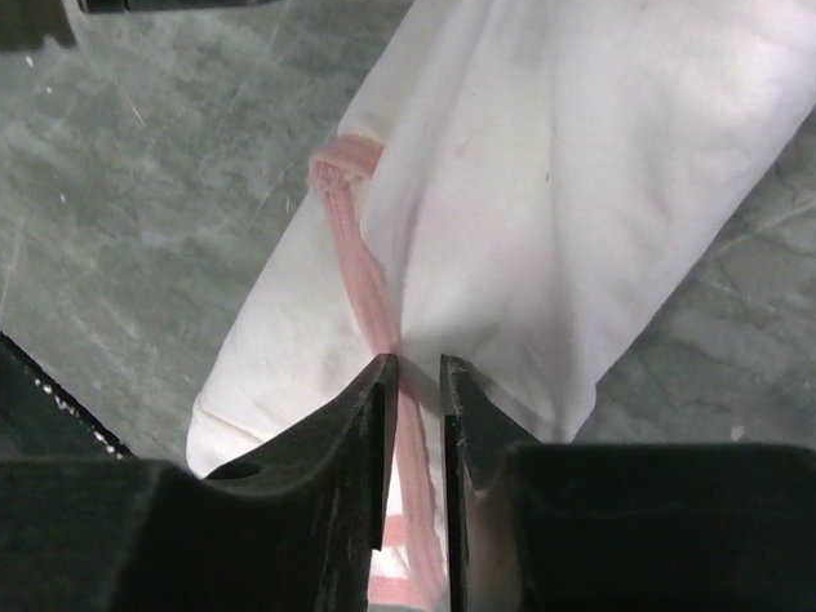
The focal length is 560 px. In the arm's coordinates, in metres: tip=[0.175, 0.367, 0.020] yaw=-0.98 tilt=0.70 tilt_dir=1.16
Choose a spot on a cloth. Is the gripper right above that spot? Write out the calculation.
Cloth: pixel (570, 122)
Where the gripper would land: (419, 369)
Offset right in the image ≈ 0.036 m
Offset up in the image ≈ 0.063 m
Image right, in the arm's axes = (cos(yaw), sin(yaw)) = (cos(-0.98), sin(-0.98)) = (0.557, -0.830)
Image up, in the arm's axes = (-sin(yaw), cos(yaw)) = (0.830, 0.557)
Move = offset right * image right + offset up * image up = 0.036 * (0.557, -0.830) + 0.063 * (0.830, 0.557) = (0.072, 0.005) m
Goal = tip + move = (0.175, 0.367) + (0.072, 0.005) = (0.247, 0.372) m
Distance to move = sqrt(0.072^2 + 0.005^2) = 0.072 m
Lined up (within 0.02 m)? 0.072 >= 0.02, so no
